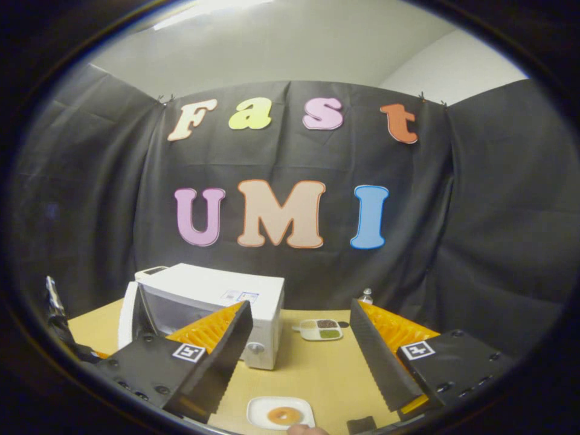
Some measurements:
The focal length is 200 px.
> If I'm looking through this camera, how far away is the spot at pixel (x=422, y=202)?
Roughly 72.1 cm
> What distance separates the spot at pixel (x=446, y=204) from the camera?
Roughly 70.1 cm
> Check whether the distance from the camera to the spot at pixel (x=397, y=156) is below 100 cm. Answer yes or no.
Yes
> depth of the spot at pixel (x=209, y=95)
Roughly 91.1 cm
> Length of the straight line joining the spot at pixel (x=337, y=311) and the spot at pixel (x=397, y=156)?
Roughly 84.7 cm
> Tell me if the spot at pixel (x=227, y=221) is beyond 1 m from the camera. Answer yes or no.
No
